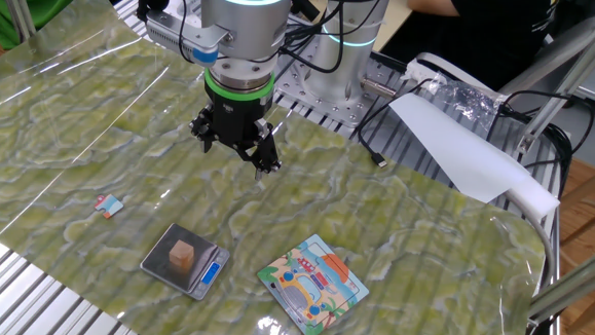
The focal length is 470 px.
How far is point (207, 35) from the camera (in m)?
0.521
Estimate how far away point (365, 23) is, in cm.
97.4
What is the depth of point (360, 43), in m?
1.016
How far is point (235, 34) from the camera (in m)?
0.493
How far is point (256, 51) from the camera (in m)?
0.514
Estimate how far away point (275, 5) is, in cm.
47.5
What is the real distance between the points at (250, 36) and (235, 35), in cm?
1.5
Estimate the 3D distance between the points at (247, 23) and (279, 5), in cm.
3.7
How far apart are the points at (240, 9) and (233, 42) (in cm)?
4.2
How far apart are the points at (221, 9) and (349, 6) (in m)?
0.549
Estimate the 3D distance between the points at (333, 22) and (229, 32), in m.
0.570
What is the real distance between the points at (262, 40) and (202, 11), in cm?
7.3
